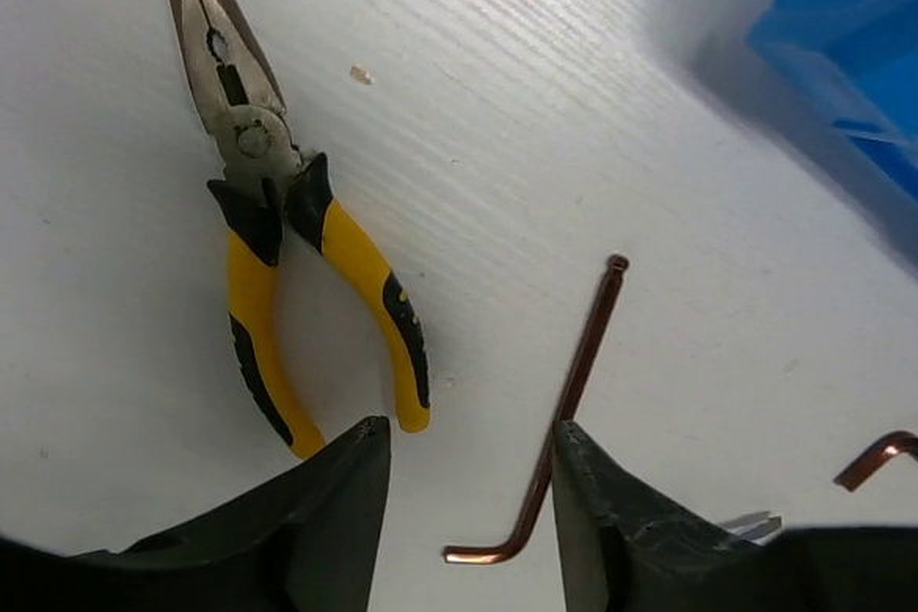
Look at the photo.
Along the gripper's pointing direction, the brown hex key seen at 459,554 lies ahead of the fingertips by 24 millimeters.
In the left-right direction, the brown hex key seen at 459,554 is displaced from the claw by 9 millimeters to the left.
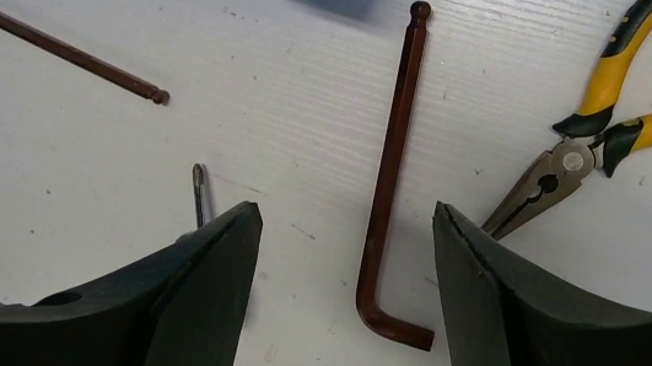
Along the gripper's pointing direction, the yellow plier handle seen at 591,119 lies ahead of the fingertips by 68 millimeters.
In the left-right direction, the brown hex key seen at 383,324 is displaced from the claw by 16 millimeters to the right.
